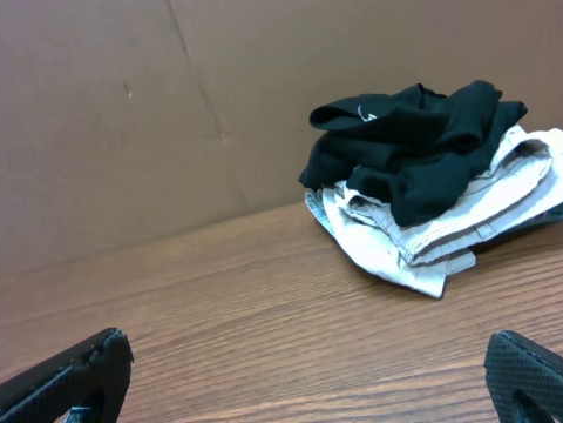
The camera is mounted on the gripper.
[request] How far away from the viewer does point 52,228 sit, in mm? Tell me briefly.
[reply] It's about 673 millimeters away.
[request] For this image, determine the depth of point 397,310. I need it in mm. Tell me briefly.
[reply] Approximately 351 millimeters.
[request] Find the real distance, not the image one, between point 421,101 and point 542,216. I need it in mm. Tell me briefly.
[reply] Somewhere around 178 millimeters.
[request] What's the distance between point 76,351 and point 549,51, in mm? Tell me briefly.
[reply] 688 millimeters or so.
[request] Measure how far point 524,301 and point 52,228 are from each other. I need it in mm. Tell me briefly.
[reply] About 701 millimeters, straight-line.
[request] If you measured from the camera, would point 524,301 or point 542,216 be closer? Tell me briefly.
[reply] Point 524,301 is nearer.
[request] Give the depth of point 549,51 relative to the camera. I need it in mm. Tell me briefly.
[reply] About 535 millimeters.
